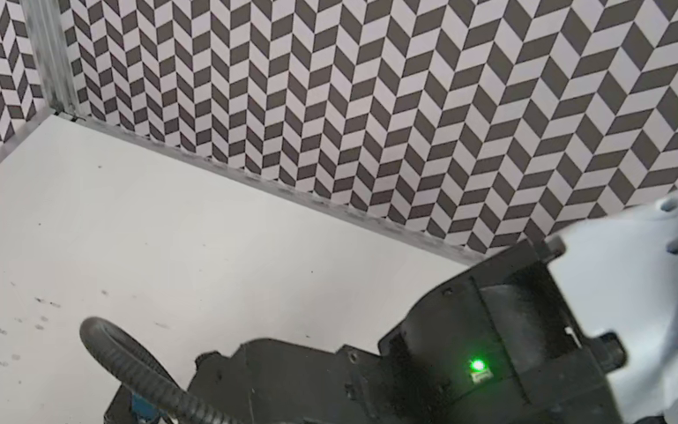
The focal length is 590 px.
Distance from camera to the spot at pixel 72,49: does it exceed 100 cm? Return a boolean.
false
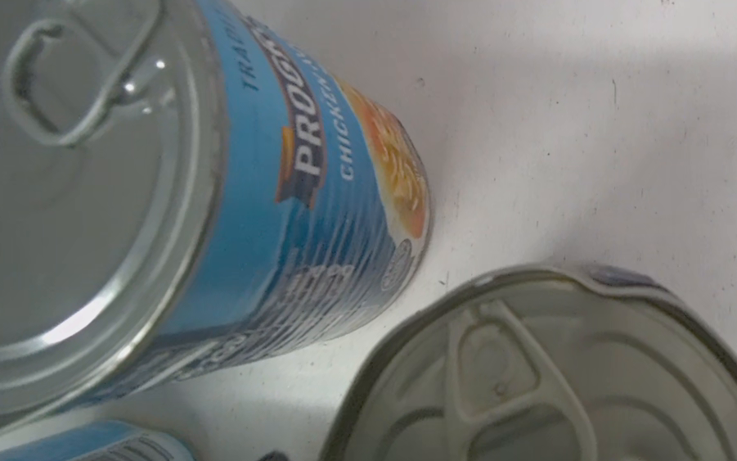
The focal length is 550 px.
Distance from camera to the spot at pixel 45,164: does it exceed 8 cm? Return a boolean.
true
